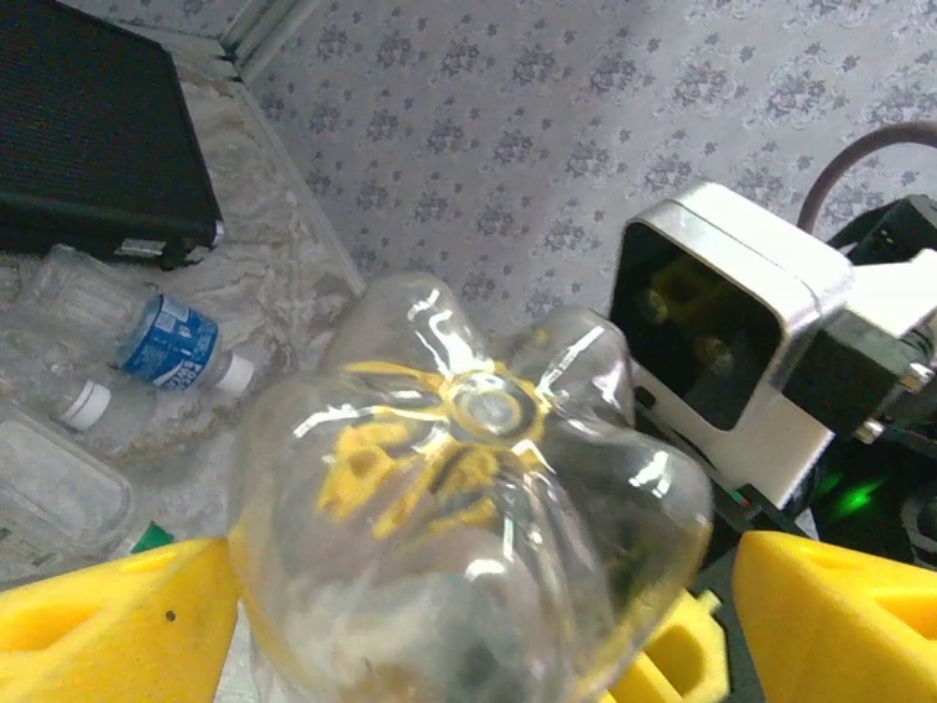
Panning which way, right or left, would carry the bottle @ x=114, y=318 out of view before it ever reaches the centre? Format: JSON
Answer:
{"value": "right"}
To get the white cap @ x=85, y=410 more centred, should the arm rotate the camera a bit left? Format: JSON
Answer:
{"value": "yes"}
